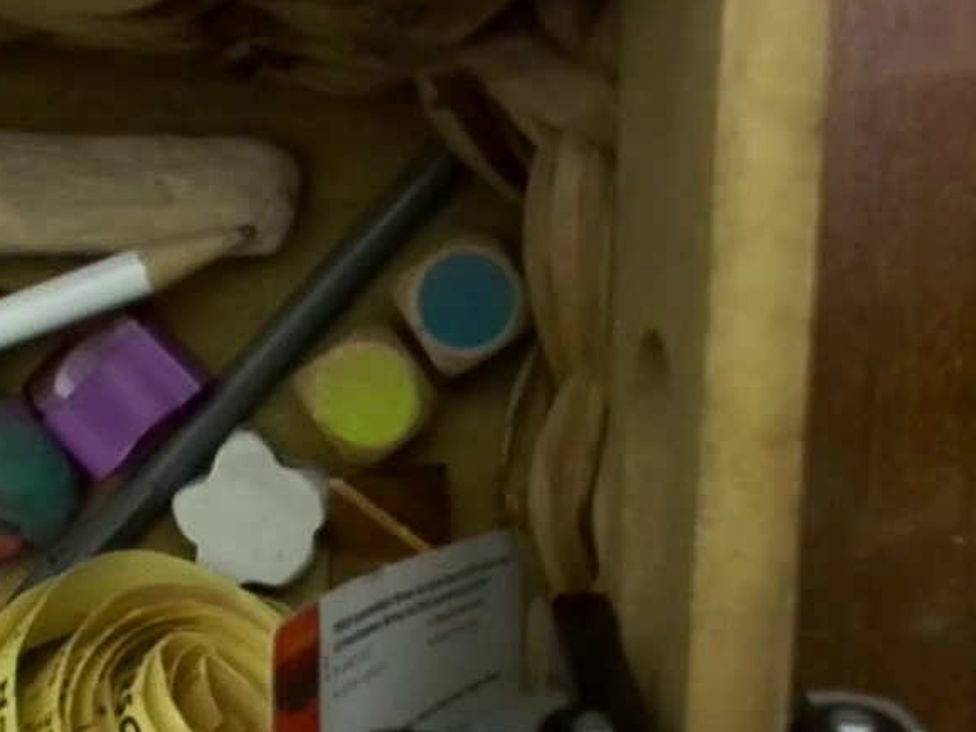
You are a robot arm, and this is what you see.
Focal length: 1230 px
Q: Please work out how wide the purple sharpener is. Tell me briefly.
A: It's about 2.6 centimeters across.
Q: Along the viewing direction, how far away is the yellow tape measure? Tell me briefly.
A: Approximately 19.7 centimeters.
